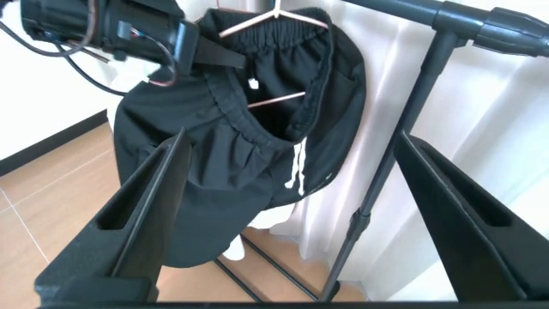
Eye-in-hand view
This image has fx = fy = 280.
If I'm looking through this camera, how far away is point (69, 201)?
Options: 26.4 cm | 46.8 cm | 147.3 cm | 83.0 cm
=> 147.3 cm
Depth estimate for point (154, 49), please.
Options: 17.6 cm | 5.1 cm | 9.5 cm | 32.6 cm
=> 32.6 cm
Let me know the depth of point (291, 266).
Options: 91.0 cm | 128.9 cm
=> 128.9 cm
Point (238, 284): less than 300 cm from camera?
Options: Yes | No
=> Yes
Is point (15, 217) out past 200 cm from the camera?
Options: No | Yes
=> No
